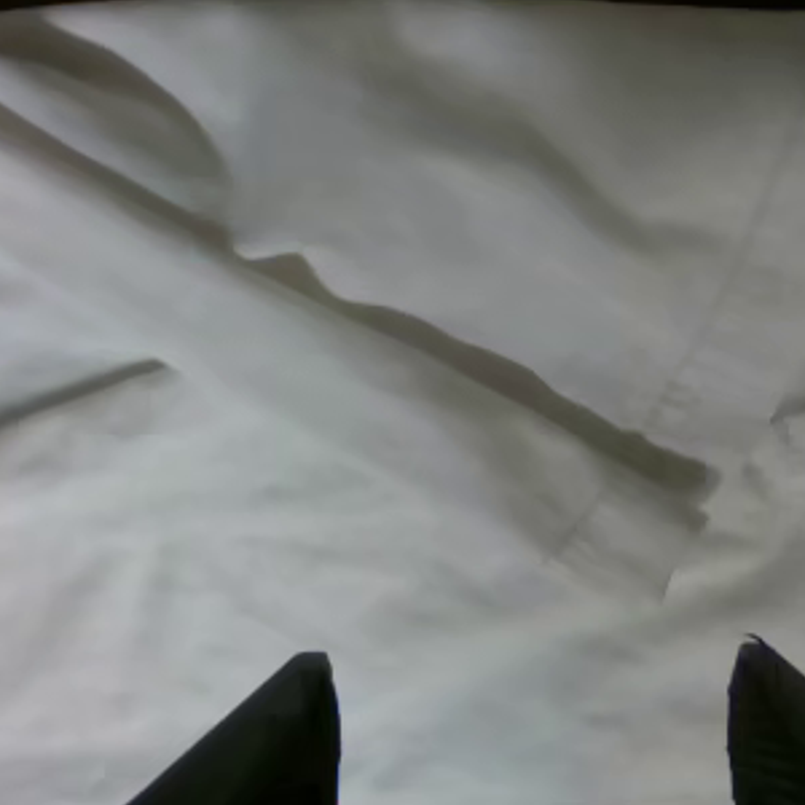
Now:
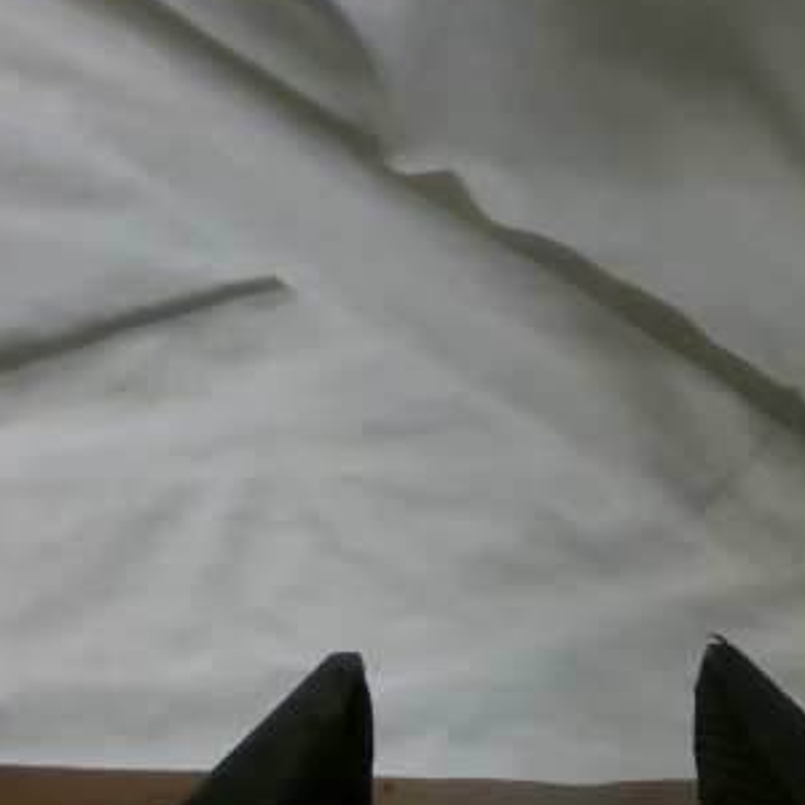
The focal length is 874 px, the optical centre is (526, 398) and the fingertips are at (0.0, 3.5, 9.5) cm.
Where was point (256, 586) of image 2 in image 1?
[180, 647]
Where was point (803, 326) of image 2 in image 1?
[635, 373]
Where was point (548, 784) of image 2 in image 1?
out of view
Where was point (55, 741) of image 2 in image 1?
out of view
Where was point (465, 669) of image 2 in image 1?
[381, 717]
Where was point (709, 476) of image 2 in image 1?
[562, 520]
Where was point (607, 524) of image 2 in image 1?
[493, 570]
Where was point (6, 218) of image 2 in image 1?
out of view
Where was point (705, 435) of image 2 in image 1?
[555, 482]
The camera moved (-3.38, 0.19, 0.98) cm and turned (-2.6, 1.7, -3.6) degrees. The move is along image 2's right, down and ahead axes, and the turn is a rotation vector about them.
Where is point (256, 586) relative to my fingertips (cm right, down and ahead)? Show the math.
Same point in image 1: (180, 647)
Lens distortion: small
With the camera's turn undone = (180, 647) rotated by (2.6, -1.7, 3.6) degrees = (140, 585)
Shift in x = 140 - 256 = -116 px
Pixels from centre = 140 - 526 = -386 px
Depth = (focal length · move right - pixels from centre · move ahead) / shift = (874 · (-3.38) - (-386) · 0.98) / (-116) = (-2954.12 - (-378.28)) / (-116) = -2575.84 / (-116) = 22.2 cm
Right of the camera = (x - centre x) · depth / focal length = (256 - 526) · 22.2 / 874 = -6.9 cm
Down from the camera = (y - centre y) · depth / focal length = (586 - 398) · 22.2 / 874 = 4.8 cm
Offset = (right, down, depth) - fingertips = (-6.9, 4.8, 22.2) - (0.0, 3.5, 9.5) = (-6.9, 1.3, 12.7) cm
Is that point where the fingertips would close? no
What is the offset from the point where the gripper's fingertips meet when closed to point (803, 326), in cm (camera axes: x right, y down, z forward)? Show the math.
Same point in image 1: (635, 373)
Lens distortion: small
With the camera's turn undone = (635, 373) rotated by (2.6, -1.7, 3.6) degrees = (612, 339)
Shift in x = 612 - 803 = -191 px
Pixels from centre = 612 - 526 = 86 px
Depth = (focal length · move right - pixels from centre · move ahead) / shift = (874 · (-3.38) - 86 · 0.98) / (-191) = (-2954.12 - 84.28) / (-191) = -3038.4 / (-191) = 15.9 cm
Right of the camera = (x - centre x) · depth / focal length = (803 - 526) · 15.9 / 874 = 5.0 cm
Down from the camera = (y - centre y) · depth / focal length = (326 - 398) · 15.9 / 874 = -1.3 cm
Offset = (right, down, depth) - fingertips = (5.0, -1.3, 15.9) - (0.0, 3.5, 9.5) = (5.0, -4.8, 6.4) cm
Is that point where the fingertips would close? no
